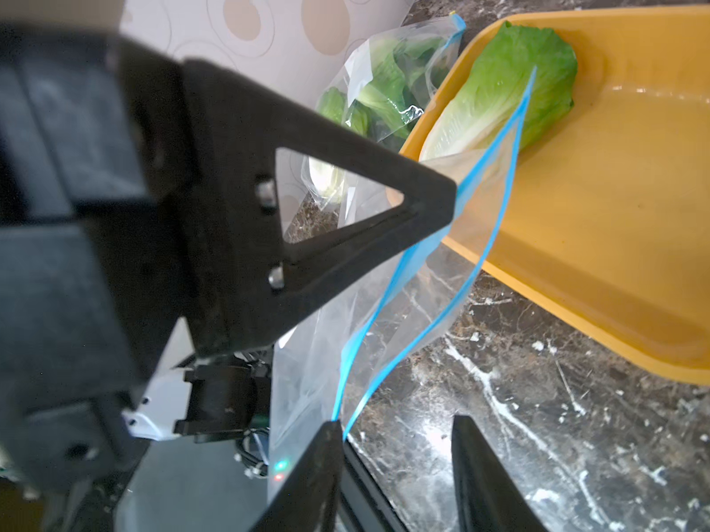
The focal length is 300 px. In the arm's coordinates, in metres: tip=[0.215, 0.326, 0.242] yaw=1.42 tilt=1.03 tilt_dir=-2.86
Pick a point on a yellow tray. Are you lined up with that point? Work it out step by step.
Yellow tray: pixel (662, 233)
Where the gripper would land if lowered vertically: (542, 420)
Offset right in the image: about 0.122 m
Offset up in the image: about 0.138 m
Image right, in the arm's axes = (cos(yaw), sin(yaw)) = (cos(1.42), sin(1.42)) = (0.150, 0.989)
Image up, in the arm's axes = (-sin(yaw), cos(yaw)) = (-0.989, 0.150)
Move = offset right * image right + offset up * image up = 0.122 * (0.150, 0.989) + 0.138 * (-0.989, 0.150) = (-0.118, 0.141) m
Goal = tip + move = (0.215, 0.326) + (-0.118, 0.141) = (0.097, 0.467) m
Distance to move = sqrt((-0.118)^2 + 0.141^2) = 0.184 m
Lined up (within 0.02 m)? 0.184 >= 0.02, so no
